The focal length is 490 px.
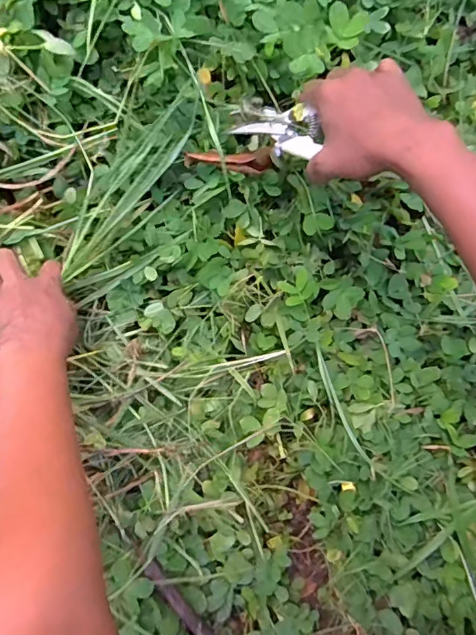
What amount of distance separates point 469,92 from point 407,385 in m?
0.350

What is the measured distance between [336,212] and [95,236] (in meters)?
0.245

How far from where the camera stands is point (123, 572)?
0.457 m

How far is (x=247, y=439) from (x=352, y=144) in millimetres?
286

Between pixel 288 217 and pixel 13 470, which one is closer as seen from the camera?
pixel 13 470

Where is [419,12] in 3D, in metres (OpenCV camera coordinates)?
(0.200, -0.337, 0.510)

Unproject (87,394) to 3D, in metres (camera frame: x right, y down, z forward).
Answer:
(-0.136, 0.069, 0.466)

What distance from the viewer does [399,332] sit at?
496 millimetres

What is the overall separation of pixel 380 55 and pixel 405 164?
258 mm

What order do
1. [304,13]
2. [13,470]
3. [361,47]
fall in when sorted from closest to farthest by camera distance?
[13,470] → [304,13] → [361,47]

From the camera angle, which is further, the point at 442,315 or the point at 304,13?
the point at 442,315

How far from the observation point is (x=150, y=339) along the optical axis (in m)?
0.515

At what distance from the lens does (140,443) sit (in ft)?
1.568

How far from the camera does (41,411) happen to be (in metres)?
0.330

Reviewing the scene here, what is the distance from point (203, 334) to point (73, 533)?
260mm

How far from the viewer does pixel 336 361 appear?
484 millimetres

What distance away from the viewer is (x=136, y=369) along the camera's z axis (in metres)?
0.492

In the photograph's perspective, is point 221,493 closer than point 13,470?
No

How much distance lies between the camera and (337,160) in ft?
1.191

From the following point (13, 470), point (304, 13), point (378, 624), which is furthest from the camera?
point (378, 624)

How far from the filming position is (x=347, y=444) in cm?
47.3

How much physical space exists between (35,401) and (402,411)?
32.8 centimetres

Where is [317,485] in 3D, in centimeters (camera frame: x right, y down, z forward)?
(7.5, 15.6, 47.0)
